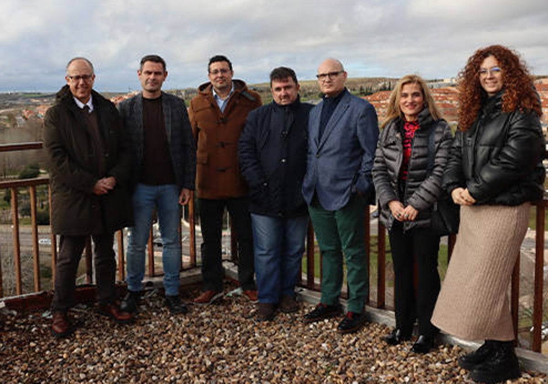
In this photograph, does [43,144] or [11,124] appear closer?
[43,144]

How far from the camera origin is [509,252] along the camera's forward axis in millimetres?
2896

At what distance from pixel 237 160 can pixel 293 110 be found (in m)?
0.63

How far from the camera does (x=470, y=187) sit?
2.87 m

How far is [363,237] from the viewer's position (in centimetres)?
382

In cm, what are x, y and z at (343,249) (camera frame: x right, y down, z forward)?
(50, 42, 385)

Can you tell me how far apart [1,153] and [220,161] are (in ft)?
5.48

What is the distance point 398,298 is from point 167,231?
187 cm

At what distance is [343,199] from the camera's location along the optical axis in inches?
143

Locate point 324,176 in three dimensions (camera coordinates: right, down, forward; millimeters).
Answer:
(350, -107, 3701)

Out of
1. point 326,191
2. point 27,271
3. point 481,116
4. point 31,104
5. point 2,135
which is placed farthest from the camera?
point 27,271

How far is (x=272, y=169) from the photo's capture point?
3.98 meters

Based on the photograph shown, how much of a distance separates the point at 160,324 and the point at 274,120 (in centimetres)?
181

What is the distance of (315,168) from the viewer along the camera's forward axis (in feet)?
12.3

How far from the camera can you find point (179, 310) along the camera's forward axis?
169 inches

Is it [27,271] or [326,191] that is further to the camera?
[27,271]

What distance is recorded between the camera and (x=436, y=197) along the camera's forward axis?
10.3 ft

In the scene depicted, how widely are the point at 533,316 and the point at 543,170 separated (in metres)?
1.16

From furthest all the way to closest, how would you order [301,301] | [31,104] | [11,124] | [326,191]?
[31,104] > [11,124] > [301,301] > [326,191]

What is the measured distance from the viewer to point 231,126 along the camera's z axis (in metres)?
4.23

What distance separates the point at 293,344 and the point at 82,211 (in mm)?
1761

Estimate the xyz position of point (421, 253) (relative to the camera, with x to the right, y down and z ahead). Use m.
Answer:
(0.91, 0.38, 3.27)

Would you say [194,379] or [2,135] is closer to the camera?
[194,379]
